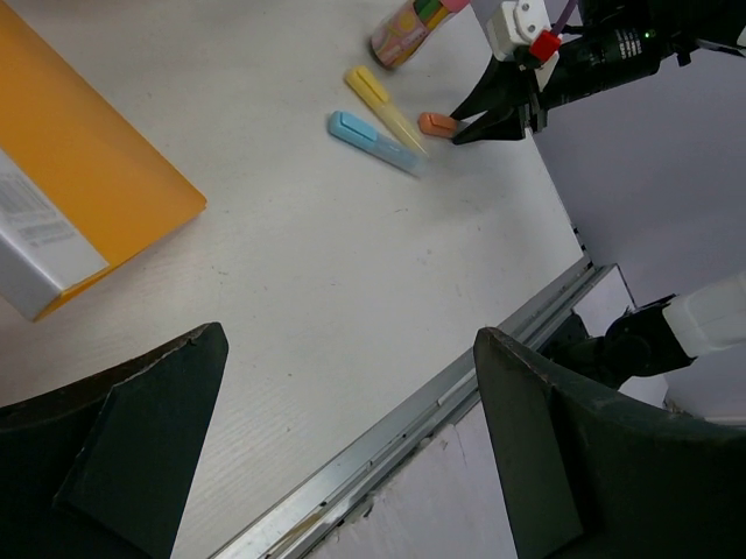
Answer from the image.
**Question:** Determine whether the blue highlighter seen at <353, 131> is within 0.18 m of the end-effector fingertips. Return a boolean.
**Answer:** false

